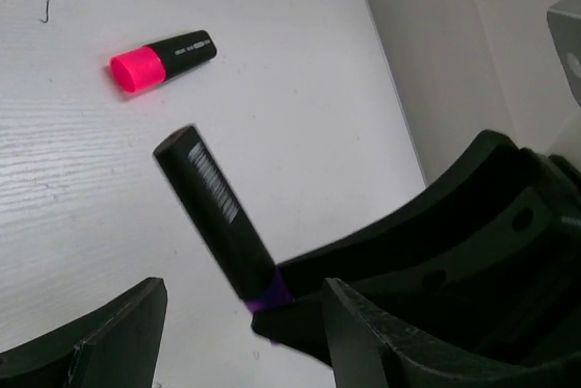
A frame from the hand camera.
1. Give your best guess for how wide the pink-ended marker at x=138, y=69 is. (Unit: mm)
26
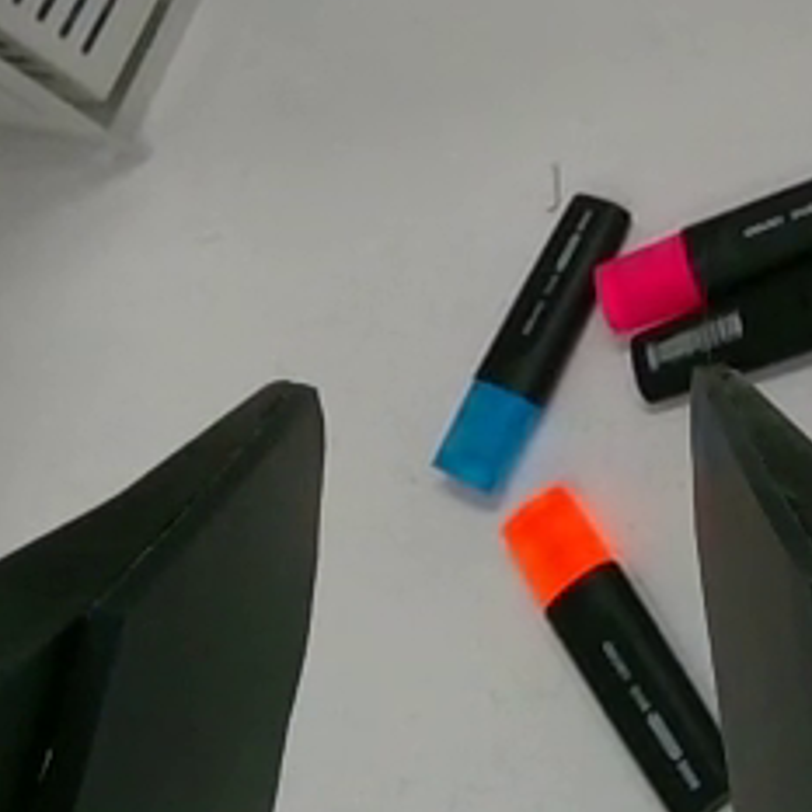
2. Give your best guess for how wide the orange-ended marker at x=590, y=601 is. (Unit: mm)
25
